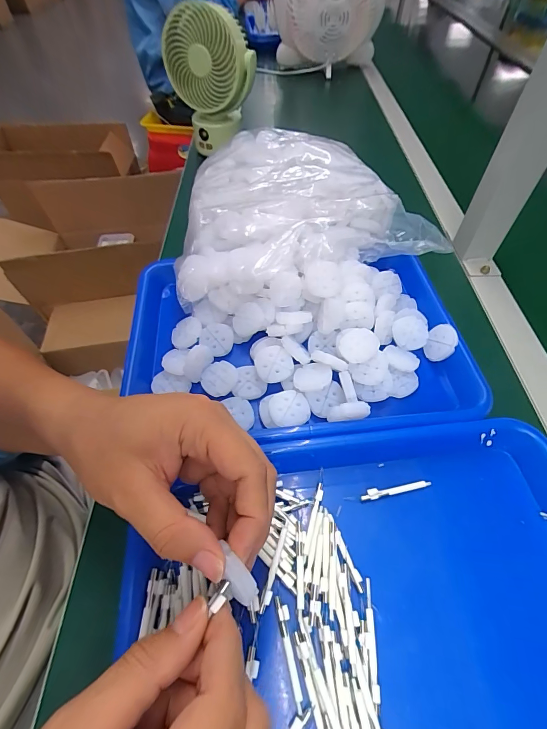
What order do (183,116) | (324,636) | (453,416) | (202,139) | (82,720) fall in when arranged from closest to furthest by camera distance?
(82,720)
(324,636)
(453,416)
(202,139)
(183,116)

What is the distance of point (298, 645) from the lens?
0.747 feet

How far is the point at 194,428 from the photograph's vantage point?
19.9 cm

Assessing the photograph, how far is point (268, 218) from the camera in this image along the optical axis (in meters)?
0.362

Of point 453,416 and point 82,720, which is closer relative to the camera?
point 82,720

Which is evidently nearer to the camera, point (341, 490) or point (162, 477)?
point (162, 477)

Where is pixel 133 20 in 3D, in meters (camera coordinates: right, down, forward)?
(-0.450, -1.108, 1.136)

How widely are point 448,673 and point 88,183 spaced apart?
125.6 centimetres

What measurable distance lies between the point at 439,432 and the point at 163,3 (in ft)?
4.771

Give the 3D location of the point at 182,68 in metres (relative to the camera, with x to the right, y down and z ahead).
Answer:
(-0.137, -0.445, 0.530)

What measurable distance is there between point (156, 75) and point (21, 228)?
68.2 cm

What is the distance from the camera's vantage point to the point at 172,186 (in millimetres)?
991

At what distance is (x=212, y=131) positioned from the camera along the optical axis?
0.596 metres

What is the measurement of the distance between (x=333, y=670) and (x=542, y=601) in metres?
0.152

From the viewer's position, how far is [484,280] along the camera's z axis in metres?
0.451

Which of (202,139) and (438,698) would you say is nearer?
(438,698)

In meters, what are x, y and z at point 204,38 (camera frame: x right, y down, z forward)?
(-0.098, -0.463, 0.500)

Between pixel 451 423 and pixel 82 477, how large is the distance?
0.278 meters

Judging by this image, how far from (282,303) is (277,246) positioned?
0.058 metres

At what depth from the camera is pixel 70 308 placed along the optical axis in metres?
0.945

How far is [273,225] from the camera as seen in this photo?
36.3 cm

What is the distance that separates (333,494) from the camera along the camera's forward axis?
0.950ft

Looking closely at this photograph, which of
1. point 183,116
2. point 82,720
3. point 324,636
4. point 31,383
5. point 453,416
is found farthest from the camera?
point 183,116
